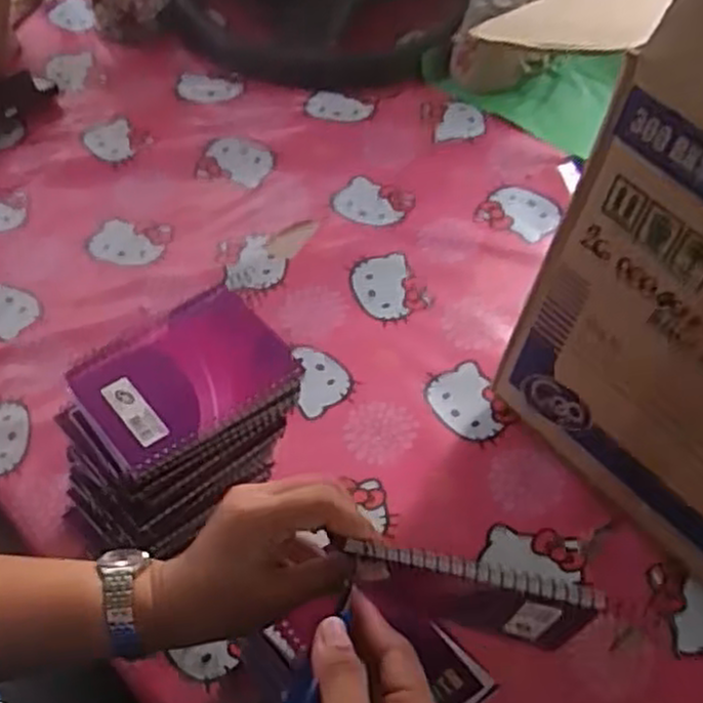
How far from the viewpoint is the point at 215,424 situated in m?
0.478

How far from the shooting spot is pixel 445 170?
3.005ft

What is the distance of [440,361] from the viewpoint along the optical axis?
74.4 centimetres

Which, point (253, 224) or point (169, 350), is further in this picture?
point (253, 224)

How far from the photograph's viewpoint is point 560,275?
605 mm

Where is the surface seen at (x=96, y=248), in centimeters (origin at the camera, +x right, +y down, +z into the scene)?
(-26.6, -9.8, 80.9)

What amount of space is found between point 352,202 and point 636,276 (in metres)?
0.395

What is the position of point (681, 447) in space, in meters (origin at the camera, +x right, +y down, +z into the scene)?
(0.230, 0.076, 0.580)

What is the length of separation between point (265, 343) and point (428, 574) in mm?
199

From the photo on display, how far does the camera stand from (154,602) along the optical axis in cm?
37.9

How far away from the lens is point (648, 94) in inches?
19.88

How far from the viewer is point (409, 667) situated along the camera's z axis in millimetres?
339

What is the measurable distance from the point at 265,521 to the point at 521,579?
0.131 metres

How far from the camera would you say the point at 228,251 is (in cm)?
81.6

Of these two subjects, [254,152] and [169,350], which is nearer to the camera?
[169,350]

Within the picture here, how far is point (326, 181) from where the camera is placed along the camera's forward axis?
2.950 ft

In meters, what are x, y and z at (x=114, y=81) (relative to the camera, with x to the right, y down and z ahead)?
(-0.292, -0.307, 0.992)

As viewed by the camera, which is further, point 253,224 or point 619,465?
point 253,224

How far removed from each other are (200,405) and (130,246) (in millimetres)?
385

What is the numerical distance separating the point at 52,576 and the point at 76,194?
1.770ft

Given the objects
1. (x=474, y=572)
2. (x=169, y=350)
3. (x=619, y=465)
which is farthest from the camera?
(x=619, y=465)

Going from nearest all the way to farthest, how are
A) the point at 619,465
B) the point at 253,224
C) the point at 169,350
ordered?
the point at 169,350
the point at 619,465
the point at 253,224

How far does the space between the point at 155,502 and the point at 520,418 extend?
13.91 inches
